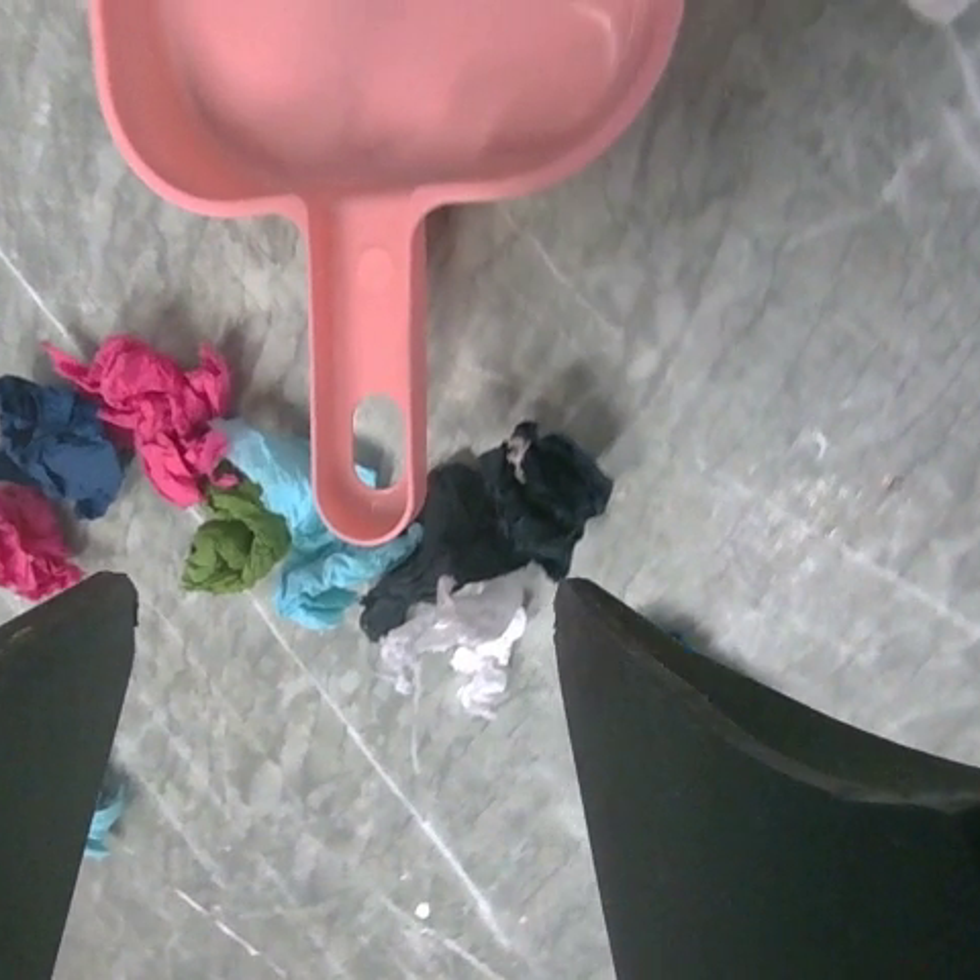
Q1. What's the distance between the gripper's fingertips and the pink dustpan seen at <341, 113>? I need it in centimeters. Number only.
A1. 13.7

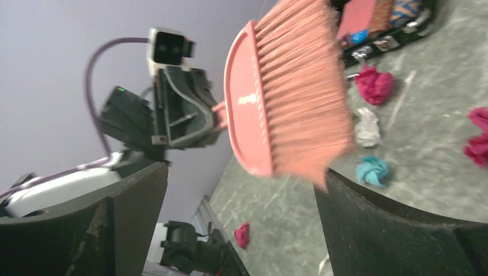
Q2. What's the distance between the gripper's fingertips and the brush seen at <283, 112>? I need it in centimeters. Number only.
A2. 5.1

